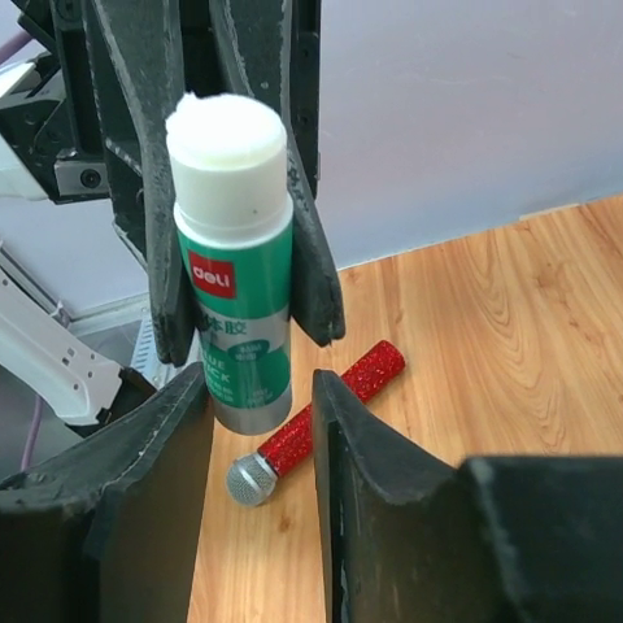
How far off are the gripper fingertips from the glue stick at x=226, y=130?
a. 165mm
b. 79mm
b. 79mm
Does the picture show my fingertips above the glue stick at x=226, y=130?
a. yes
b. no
b. no
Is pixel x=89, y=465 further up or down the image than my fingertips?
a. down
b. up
a. down
